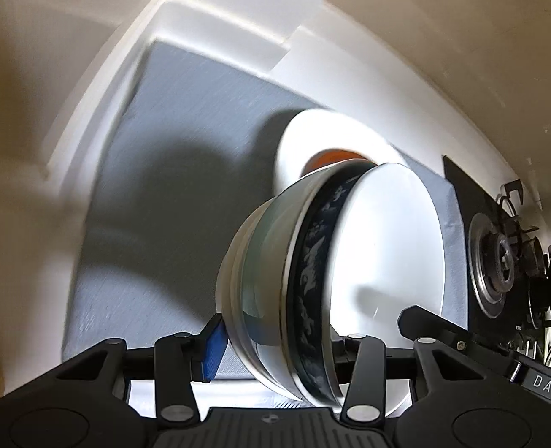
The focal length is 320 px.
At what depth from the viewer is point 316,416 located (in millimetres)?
58

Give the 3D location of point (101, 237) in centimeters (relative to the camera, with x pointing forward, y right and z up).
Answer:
(20.2, -12.4, -0.8)

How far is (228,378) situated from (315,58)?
1.302ft

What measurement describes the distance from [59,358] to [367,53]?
1.737ft

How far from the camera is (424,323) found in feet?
0.515

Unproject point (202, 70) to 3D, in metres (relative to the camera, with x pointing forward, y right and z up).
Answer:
(0.275, -0.069, 0.149)

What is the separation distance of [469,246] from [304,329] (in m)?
0.505

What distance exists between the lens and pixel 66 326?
0.176m

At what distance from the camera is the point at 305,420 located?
2.24 inches

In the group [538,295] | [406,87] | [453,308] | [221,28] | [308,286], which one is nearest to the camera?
[308,286]

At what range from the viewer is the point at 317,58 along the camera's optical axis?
396 mm

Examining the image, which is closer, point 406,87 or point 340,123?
point 340,123

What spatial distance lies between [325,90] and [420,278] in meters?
0.291

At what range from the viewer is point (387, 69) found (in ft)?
1.477

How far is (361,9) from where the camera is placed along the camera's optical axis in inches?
14.62

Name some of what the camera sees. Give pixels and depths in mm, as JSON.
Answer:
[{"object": "black gas burner", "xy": [493, 264], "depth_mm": 468}, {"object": "grey textured mat", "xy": [174, 185], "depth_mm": 239}]

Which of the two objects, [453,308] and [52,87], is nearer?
[52,87]

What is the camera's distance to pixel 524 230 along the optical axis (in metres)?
0.686
